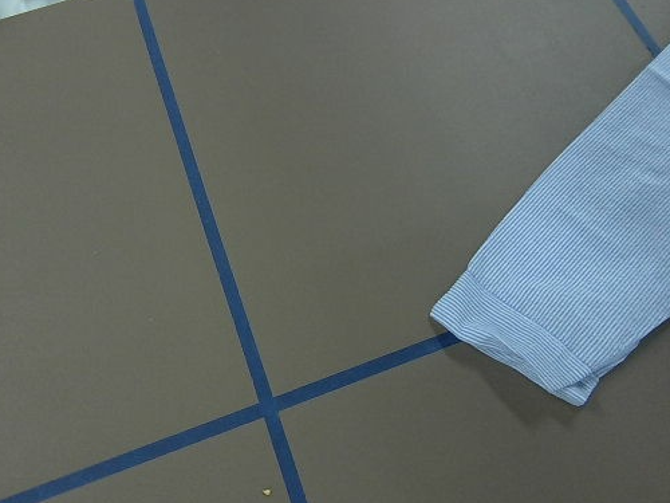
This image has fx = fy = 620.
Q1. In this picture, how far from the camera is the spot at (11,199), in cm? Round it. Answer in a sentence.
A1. The camera is 48 centimeters from the spot at (11,199).

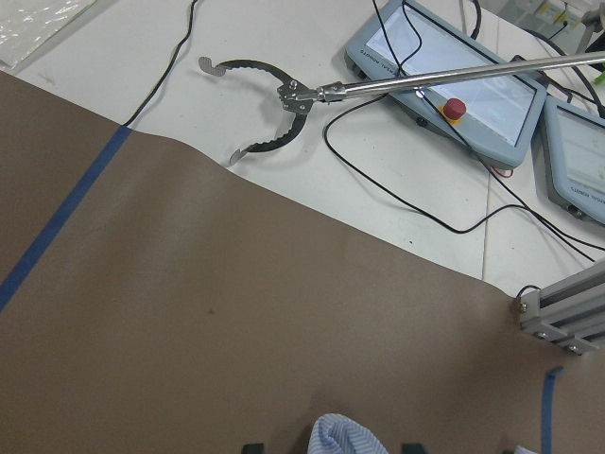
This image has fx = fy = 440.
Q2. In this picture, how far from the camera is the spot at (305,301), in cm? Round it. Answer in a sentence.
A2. The camera is 33 centimeters from the spot at (305,301).

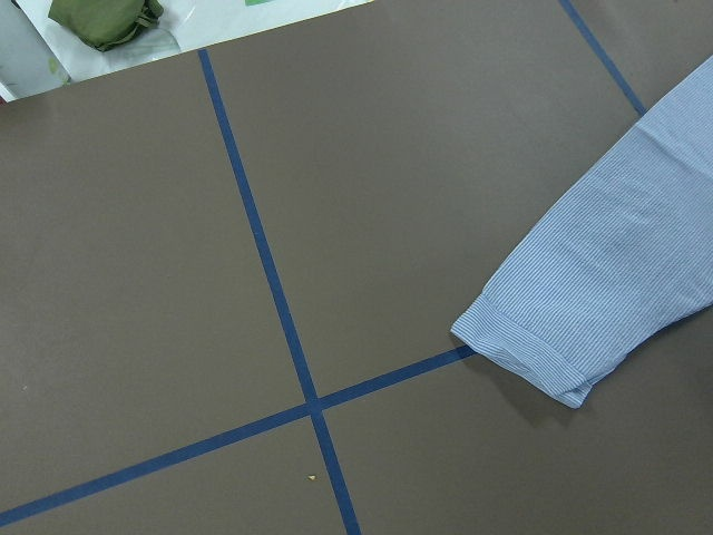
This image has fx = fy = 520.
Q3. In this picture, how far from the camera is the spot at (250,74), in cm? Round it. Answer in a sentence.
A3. The camera is 54 centimeters from the spot at (250,74).

